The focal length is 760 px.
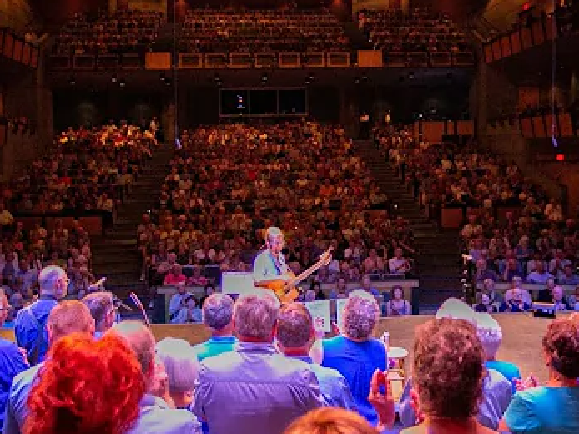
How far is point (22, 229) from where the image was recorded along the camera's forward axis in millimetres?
14657

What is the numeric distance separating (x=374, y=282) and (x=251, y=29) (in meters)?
16.5

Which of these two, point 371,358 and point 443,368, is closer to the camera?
point 443,368

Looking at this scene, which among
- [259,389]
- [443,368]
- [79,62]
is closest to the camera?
[443,368]

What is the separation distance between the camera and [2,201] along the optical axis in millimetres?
16437

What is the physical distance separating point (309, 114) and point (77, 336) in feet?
90.2

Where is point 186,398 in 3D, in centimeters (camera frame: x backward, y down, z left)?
(-323, 76, 44)

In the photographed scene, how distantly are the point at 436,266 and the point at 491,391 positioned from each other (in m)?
12.1

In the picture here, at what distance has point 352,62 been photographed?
79.0 ft

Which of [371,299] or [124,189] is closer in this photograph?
[371,299]

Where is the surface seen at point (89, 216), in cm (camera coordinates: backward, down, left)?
(-1594, -2, 423)

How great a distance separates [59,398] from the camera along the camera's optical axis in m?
1.80

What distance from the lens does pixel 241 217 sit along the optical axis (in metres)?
14.7

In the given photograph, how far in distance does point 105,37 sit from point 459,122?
475 inches

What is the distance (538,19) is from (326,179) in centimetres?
641

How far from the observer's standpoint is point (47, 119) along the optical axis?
77.4ft

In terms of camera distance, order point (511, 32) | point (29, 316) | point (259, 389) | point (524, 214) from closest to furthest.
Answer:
point (259, 389) → point (29, 316) → point (524, 214) → point (511, 32)

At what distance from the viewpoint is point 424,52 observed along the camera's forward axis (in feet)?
78.1

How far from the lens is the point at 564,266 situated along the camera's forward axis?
11.9 m

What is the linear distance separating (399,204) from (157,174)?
21.9 ft

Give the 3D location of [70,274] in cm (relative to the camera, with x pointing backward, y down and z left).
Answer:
(-1197, 91, 345)

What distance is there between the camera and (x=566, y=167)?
72.0ft
